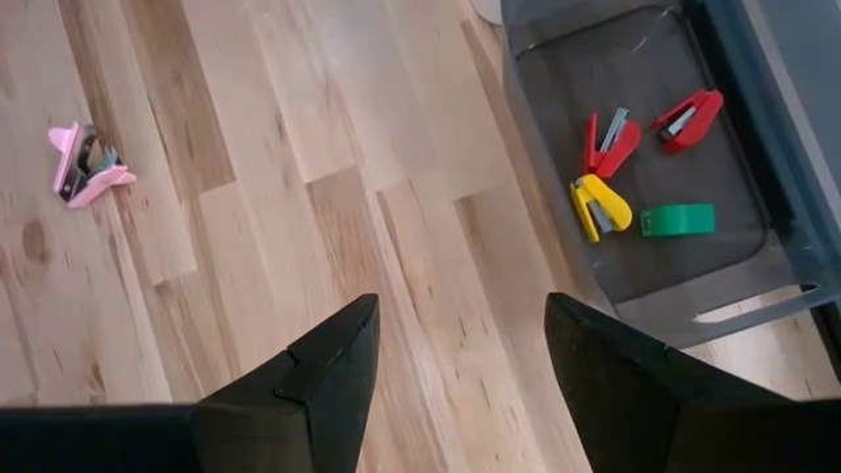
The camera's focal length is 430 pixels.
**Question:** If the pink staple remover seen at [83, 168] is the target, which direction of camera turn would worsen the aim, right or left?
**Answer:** right

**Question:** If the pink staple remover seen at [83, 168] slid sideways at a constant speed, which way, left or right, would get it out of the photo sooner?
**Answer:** left

